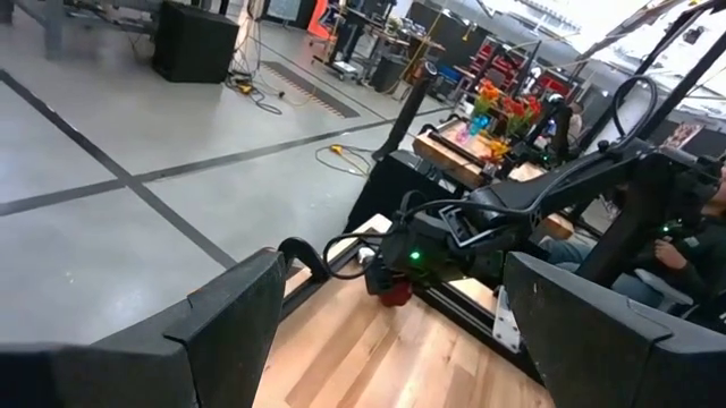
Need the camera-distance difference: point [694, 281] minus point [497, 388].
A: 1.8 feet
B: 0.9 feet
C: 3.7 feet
C
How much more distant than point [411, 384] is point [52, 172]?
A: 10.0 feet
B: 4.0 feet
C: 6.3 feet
B
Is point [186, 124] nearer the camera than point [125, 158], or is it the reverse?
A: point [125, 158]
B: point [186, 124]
A
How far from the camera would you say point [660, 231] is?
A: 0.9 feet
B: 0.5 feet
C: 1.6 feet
C
